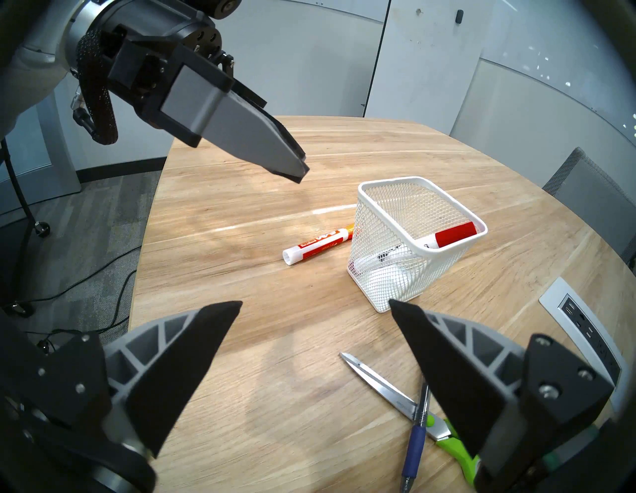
How much is the distance from the spot at pixel (387,412) to the spot at pixel (286,55)? I need it in centimeters. Just the number.
210.4
Which object has the greater depth, the spot at pixel (422,126) or the spot at pixel (286,55)?
spot at pixel (286,55)
The spot at pixel (306,245) to the spot at pixel (209,333), how far? I need it in centimeters. Just the number.
20.2
From the spot at pixel (103,201), how far is the spot at pixel (422,126)? I need it in centimeters. Just the number.
193.3
I'd like the distance from the camera to the spot at pixel (387,412). I need it in centimeters. Just the number.
18.1
For this image, determine the depth of the spot at pixel (209,333). I need it in centimeters. Just the number.
8.9
is the spot at pixel (306,245) more distant from the lens than the spot at pixel (103,201)
(yes/no)
no
